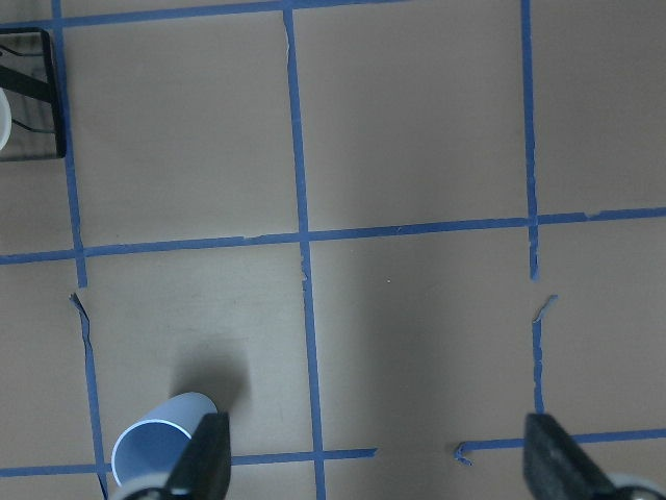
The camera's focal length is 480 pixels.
Along the viewing direction, how far away is pixel (470,53)?
[1] 496 mm [2] 1015 mm

1

Pixel (611,145) is how far from the camera?
[1] 500 mm [2] 235 mm

1

Let me know the depth of pixel (85,481).
[1] 910 mm [2] 313 mm [3] 534 mm

3

Range to pixel (2,191)?
[1] 901 mm [2] 511 mm

2

Checking: how far is pixel (296,372) from my camera right now?
[1] 842 mm [2] 521 mm

2

Not the pixel distance, the real one: how far is pixel (2,191) from pixel (611,145)?
[1] 644 mm [2] 1378 mm [3] 2949 mm [4] 6311 mm

1

how far away is pixel (293,293) from the camera in this shot
[1] 909 mm [2] 292 mm [3] 515 mm [4] 1604 mm

3

Distance of pixel (54,270) relative to pixel (293,293)?
[1] 122 mm [2] 259 mm [3] 27 mm [4] 57 mm

2

